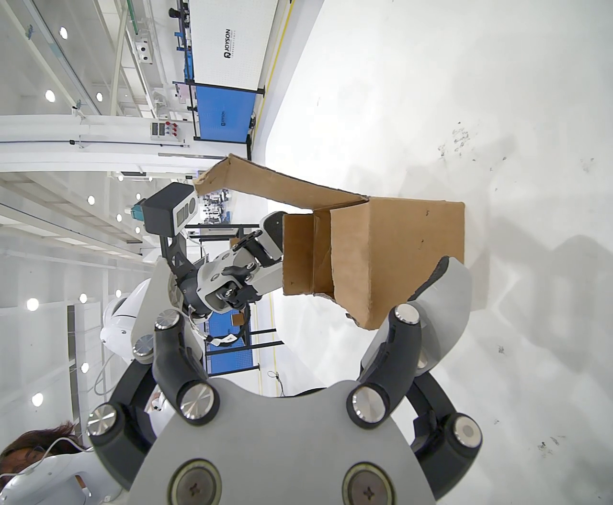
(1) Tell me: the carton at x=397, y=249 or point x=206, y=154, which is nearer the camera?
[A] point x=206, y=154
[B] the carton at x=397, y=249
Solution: [B]
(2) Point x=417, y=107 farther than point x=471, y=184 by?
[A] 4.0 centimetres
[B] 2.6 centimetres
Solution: [A]
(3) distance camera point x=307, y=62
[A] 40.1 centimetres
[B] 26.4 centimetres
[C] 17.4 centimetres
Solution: [A]
